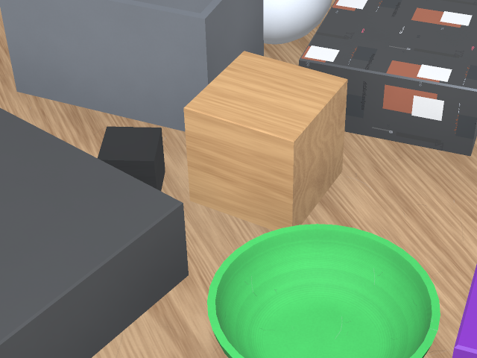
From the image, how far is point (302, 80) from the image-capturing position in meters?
0.416

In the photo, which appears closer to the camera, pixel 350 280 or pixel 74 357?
pixel 74 357

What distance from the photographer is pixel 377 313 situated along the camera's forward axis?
370mm

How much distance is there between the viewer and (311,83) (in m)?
0.414

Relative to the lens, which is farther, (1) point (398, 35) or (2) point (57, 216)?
(1) point (398, 35)

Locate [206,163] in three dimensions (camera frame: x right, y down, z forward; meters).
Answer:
(-0.014, -0.007, 0.415)

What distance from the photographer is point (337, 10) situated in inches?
19.46

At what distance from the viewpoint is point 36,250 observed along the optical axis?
35.1cm

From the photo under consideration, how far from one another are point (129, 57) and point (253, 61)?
0.227 feet

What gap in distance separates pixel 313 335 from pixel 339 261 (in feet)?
0.113

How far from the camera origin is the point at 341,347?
35.9 cm

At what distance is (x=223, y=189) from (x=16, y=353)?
0.129 metres

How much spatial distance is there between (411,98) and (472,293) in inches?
7.23

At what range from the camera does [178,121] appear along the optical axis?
47.5 cm

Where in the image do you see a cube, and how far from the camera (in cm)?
(265, 140), 38.9 cm

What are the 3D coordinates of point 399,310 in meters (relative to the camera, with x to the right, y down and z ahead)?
(0.062, 0.050, 0.365)

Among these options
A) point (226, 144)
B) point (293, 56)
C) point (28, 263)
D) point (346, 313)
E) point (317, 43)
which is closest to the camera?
point (28, 263)

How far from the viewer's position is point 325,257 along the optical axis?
383 millimetres
